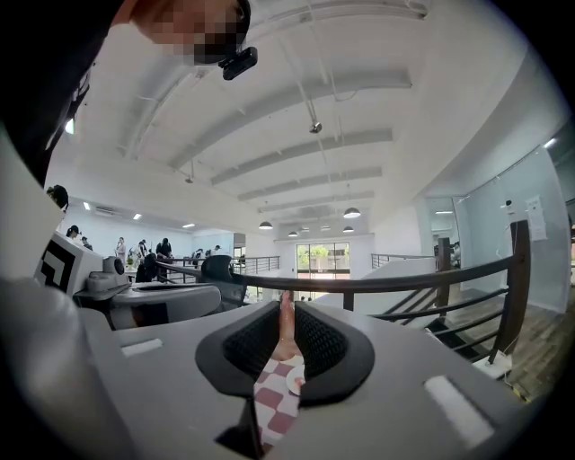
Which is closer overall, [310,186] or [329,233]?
[310,186]

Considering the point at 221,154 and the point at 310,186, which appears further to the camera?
the point at 310,186

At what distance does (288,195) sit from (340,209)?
2456mm

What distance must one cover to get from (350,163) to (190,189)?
503.2 cm

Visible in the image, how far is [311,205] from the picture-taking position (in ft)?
18.91

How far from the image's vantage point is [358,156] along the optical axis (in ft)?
10.56

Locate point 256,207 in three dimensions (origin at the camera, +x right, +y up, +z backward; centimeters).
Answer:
(-149.6, 119.2, -625.7)

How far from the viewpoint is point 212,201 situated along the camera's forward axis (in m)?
4.42

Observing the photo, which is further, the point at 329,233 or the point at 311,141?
the point at 329,233

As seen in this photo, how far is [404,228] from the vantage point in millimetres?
3010

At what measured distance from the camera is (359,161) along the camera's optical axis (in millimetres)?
3423

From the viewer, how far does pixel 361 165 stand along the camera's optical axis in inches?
142.11

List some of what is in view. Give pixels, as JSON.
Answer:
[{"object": "pink shrimp", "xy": [286, 328]}, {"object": "plate", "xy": [294, 384]}]

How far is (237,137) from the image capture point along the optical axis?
101.80 inches

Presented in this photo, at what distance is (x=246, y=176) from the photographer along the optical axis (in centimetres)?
417.4

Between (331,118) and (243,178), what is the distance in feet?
10.44

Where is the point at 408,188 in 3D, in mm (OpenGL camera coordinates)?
(2789, 1048, -2468)

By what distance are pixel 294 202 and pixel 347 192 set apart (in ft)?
7.57
